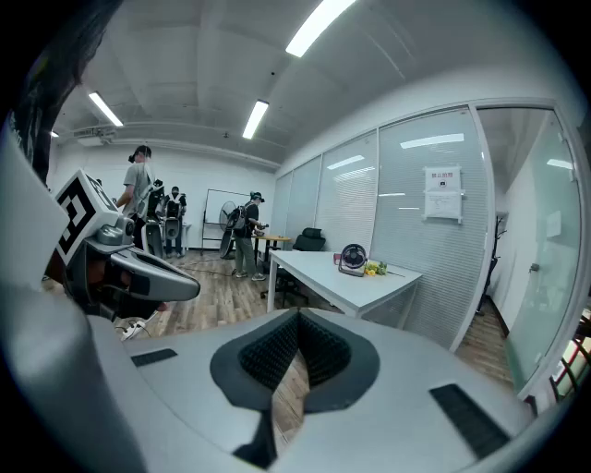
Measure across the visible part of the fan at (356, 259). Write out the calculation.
True size: about 15.6 cm
Edge pixels: (341, 256), (365, 262)
Size in pixels = sqrt((365 - 341)^2 + (262 - 256)^2) = 25 px
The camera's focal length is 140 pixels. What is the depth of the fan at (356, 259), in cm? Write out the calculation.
Distance = focal length * true size / size in pixels = 140 * 15.6 / 25 = 87.4 cm
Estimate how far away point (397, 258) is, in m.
1.232
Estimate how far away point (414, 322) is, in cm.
98.9
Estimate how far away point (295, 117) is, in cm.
274.4
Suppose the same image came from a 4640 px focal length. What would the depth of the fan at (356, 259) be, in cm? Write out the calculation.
Distance = focal length * true size / size in pixels = 4640 * 15.6 / 25 = 2895.4 cm
